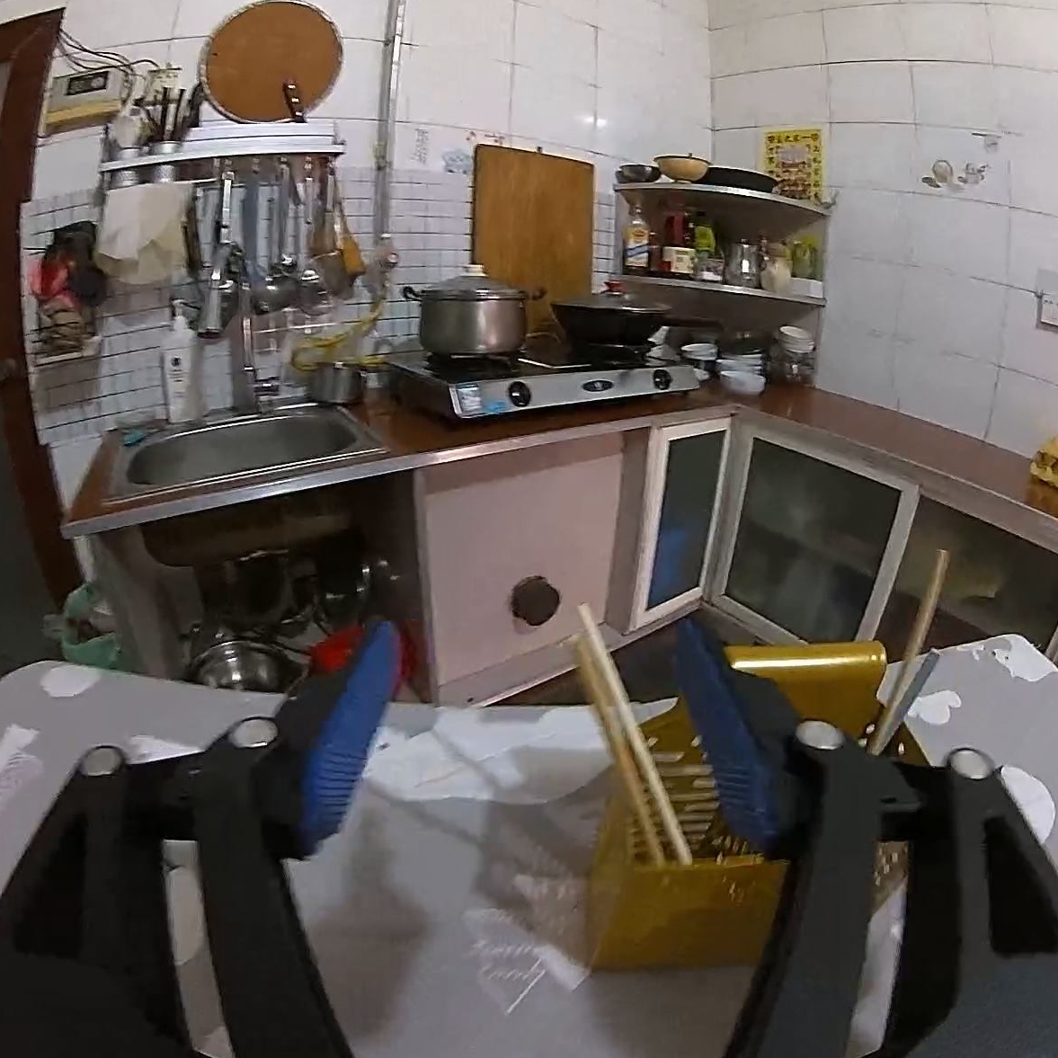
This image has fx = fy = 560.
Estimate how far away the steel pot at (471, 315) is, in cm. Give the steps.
Physical size ≈ 22.5 cm
Edges: (421, 311), (524, 309)
Size in the image = √((524 - 421)² + (311 - 309)²) = 103 px
Depth = focal length × physical size / size in the image = 560 × 22.5 / 103 = 122.3 cm
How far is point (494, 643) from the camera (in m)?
1.279
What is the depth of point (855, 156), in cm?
139.1
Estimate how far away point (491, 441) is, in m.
1.008
